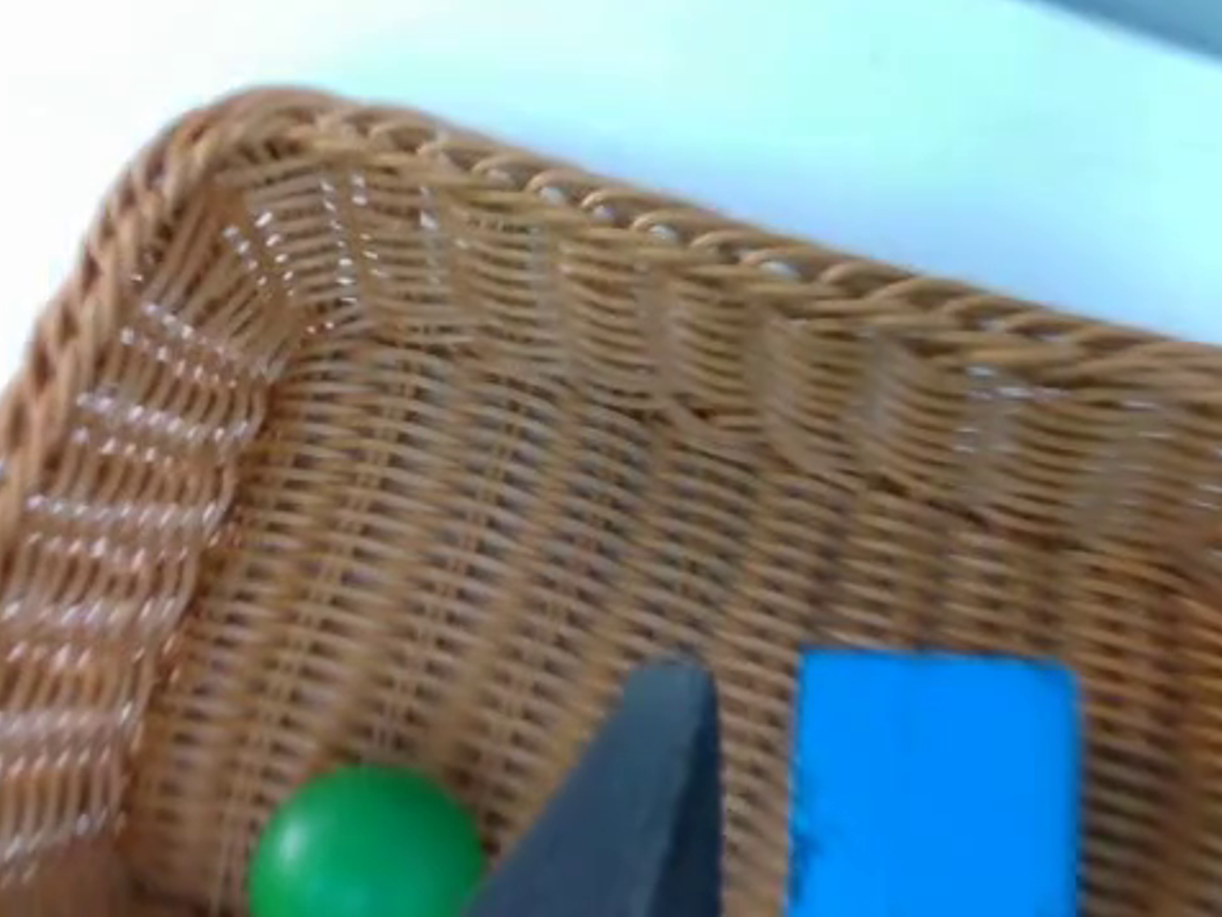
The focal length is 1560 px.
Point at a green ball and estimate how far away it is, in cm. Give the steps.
Position in the image: (368, 841)
Edges: (260, 841), (478, 841)
Span in the image = 478 - 260 = 218 px
True span ≈ 4.0 cm
Distance = focal length · true span / span in the image = 1560 · 4.0 / 218 = 28.6 cm
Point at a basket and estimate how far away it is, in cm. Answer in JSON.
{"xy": [404, 427], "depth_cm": 34.5}
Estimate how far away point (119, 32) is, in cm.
39.0
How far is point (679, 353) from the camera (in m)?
0.329
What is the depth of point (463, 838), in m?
0.301
